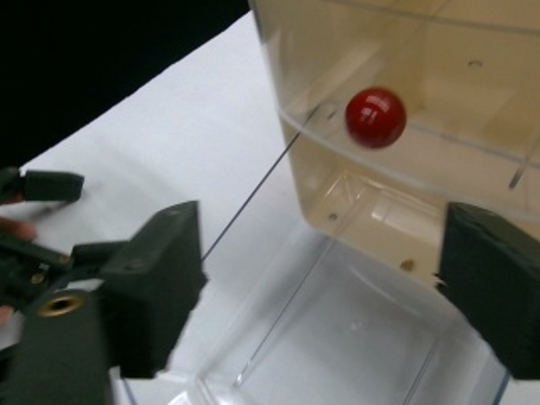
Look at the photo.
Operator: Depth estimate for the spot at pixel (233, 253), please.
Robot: Approximately 25.0 cm.
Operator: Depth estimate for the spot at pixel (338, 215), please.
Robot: Approximately 23.0 cm.
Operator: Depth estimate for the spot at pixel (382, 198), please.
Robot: Approximately 23.0 cm.
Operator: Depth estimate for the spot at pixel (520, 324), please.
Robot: Approximately 6.7 cm.
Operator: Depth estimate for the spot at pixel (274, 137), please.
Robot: Approximately 31.5 cm.
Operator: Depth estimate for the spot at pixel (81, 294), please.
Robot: Approximately 6.9 cm.
